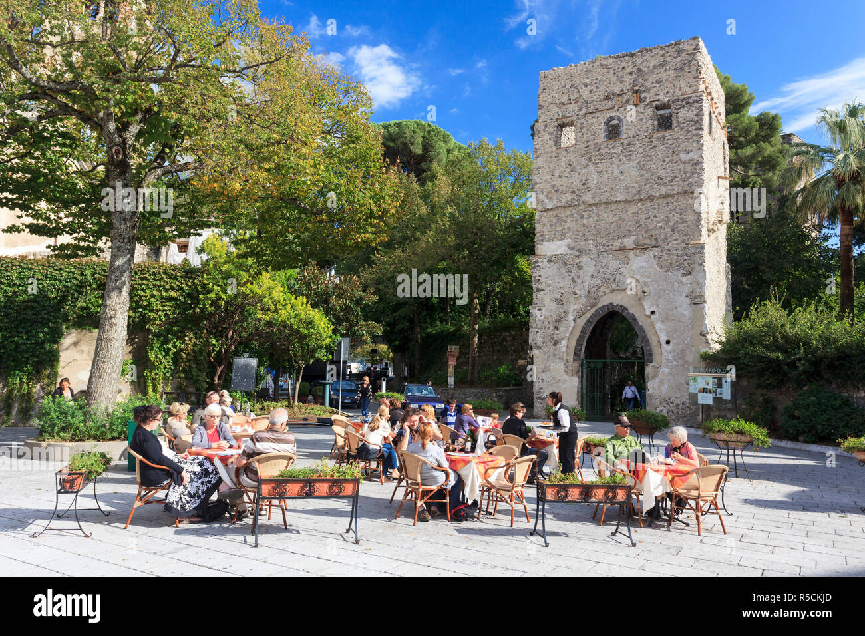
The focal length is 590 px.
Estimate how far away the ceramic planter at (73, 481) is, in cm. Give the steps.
Opposite edges: (57, 481), (87, 481)
Actual size ~ 31.3 cm
Size in pixels = 87 - 57 = 30 px
Depth = focal length * actual size / size in pixels = 590 * 31.3 / 30 = 615.6 cm
